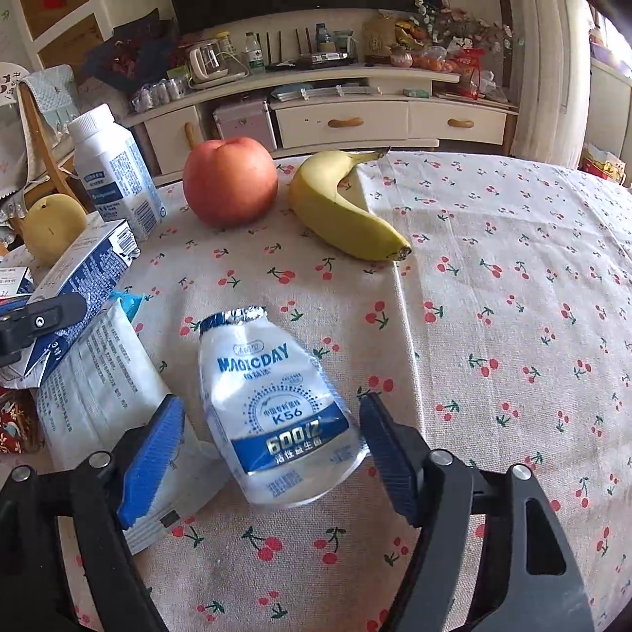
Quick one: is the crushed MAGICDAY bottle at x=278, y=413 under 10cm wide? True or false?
true
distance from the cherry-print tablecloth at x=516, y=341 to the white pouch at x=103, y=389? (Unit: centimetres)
22.3
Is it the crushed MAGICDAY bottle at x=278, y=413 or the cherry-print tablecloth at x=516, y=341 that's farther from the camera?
cherry-print tablecloth
